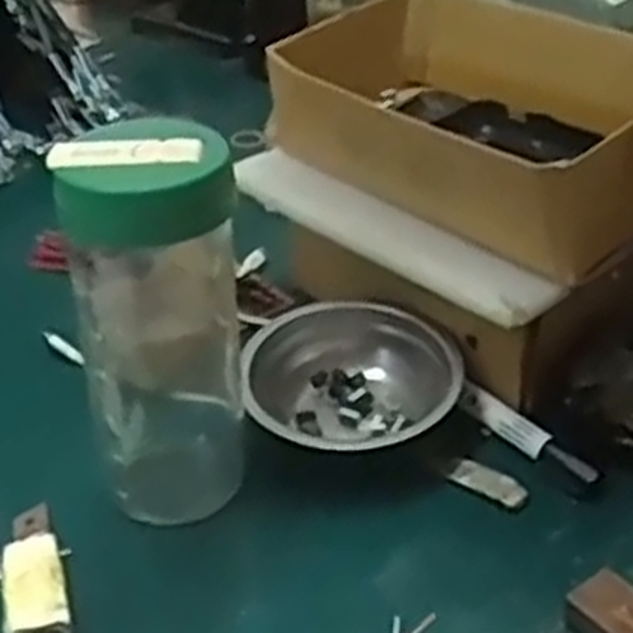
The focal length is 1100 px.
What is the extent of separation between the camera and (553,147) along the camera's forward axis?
0.61 meters

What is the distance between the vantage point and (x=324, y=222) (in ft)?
2.19

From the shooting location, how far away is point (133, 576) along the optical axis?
2.117 feet

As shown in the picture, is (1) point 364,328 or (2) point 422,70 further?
(2) point 422,70

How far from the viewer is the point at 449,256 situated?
626 mm

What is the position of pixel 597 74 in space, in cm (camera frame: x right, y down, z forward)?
(18.2, -15.6, 69.3)

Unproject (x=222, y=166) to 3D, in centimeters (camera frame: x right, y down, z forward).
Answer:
(-4.4, -7.0, 51.1)

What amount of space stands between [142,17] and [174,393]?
688 millimetres

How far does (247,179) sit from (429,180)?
14.0 centimetres

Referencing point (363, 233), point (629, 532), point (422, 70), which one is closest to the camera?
point (629, 532)

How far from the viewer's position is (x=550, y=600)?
0.55m

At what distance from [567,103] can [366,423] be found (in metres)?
0.25

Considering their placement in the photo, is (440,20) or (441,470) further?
(440,20)

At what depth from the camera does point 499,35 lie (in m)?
0.75

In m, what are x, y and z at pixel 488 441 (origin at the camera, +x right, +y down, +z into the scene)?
(0.100, 0.072, 0.638)

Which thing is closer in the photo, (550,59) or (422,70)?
(550,59)

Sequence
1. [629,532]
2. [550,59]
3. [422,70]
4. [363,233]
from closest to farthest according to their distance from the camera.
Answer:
[629,532], [363,233], [550,59], [422,70]

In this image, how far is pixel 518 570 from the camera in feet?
1.87

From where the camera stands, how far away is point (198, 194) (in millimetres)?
511

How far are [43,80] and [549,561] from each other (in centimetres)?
69.4

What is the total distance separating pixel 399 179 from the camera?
644 mm

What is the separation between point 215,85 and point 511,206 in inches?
28.59

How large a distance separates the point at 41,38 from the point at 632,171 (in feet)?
2.08
